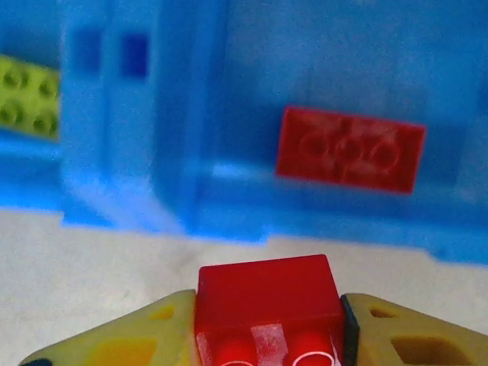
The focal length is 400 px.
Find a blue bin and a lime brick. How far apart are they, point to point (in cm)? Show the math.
Blue bin: pixel (202, 196), depth ≈ 16.4 cm
Lime brick: pixel (10, 96), depth ≈ 17.9 cm
Difference across the image ≈ 9.9 cm
Depth difference = 17.9 − 16.4 = 1.5 cm
Straight-line distance = √(difference across the image² + depth difference²) = √(9.9² + 1.5²) = 10.0 cm
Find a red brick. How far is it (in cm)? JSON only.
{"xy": [269, 311], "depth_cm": 8.3}
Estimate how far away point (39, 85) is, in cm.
17.6
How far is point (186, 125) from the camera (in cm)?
12.8
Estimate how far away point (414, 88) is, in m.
0.197
